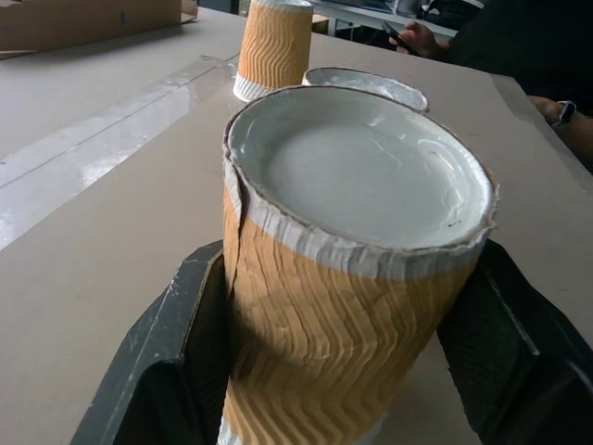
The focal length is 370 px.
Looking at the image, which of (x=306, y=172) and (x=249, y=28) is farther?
(x=249, y=28)

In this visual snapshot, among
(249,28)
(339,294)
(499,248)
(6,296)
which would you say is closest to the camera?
(339,294)

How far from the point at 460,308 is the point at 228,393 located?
0.055 m

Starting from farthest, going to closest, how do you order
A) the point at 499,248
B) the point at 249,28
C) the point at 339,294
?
the point at 249,28 > the point at 499,248 > the point at 339,294

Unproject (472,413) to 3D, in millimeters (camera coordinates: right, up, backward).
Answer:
(34, -37, -70)

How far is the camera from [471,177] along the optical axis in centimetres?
8.0

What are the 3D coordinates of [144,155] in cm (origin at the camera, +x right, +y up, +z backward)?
(-9.3, 4.1, -22.2)

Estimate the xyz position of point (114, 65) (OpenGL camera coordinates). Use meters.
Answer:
(-0.170, 0.147, -0.337)

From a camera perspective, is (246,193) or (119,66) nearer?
(246,193)

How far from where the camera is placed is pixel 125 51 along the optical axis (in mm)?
375

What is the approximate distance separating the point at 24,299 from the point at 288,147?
0.389 feet

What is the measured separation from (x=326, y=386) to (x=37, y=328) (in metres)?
0.109

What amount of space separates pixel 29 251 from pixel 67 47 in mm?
305

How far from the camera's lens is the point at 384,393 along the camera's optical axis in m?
0.074

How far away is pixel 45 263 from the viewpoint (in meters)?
0.146

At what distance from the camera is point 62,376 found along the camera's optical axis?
0.112 m

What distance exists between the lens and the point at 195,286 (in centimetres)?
7.2

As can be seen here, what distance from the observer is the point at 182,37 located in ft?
1.479

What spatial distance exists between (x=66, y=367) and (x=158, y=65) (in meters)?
0.316

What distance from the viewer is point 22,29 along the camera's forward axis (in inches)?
12.42

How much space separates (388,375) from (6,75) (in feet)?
1.195

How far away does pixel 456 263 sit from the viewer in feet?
0.205

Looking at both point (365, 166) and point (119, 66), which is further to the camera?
point (119, 66)
